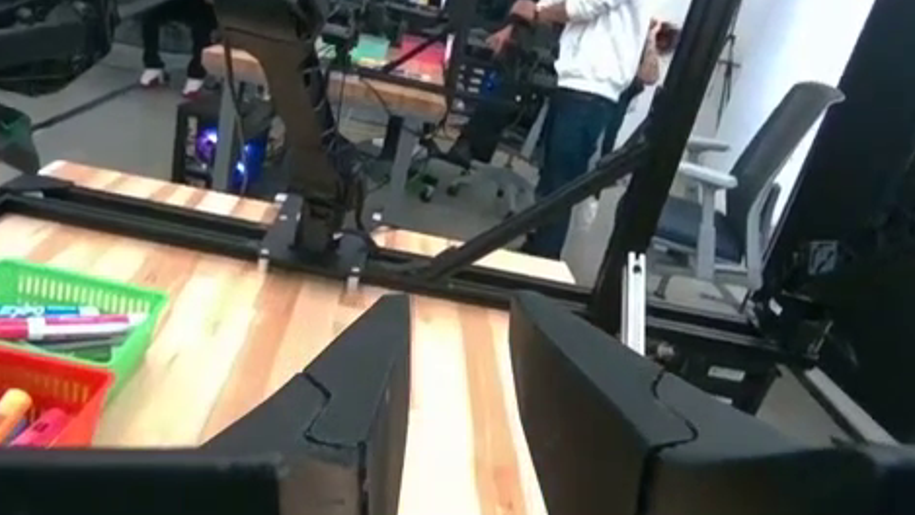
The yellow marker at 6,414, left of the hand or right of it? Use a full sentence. To bring the tool in line with the yellow marker at 6,414, nudge it left.
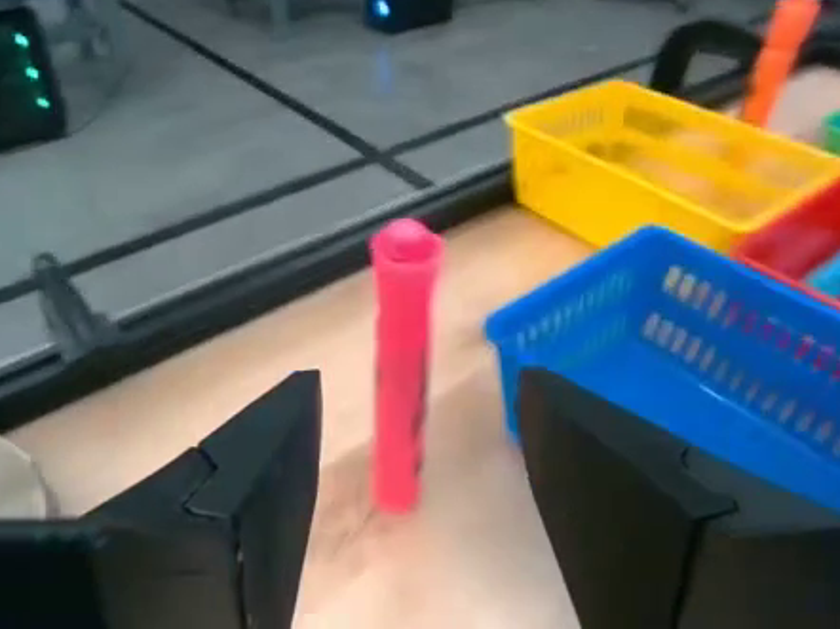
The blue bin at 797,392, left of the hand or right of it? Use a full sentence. To bring the tool in line with the blue bin at 797,392, nudge it right.
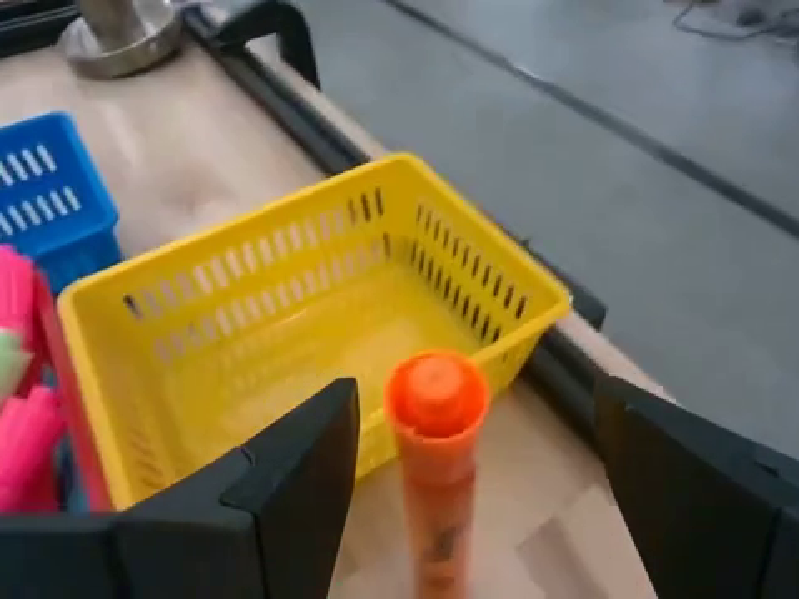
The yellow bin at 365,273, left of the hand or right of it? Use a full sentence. To bring the tool in line with the yellow bin at 365,273, nudge it left.
